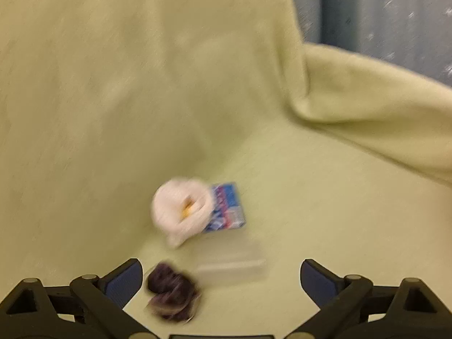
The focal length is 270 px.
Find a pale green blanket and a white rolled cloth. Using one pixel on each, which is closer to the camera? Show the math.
Pale green blanket: at (48, 112), depth ≈ 17.3 cm
White rolled cloth: at (180, 210), depth ≈ 27.8 cm
Comparison: 17.3 < 27.8
Closer: pale green blanket
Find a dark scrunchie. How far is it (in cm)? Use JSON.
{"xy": [173, 295], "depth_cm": 23.5}
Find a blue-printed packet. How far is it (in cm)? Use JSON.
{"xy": [227, 208], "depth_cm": 32.1}
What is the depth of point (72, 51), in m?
0.168
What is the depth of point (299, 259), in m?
0.305
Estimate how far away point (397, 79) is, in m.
0.362
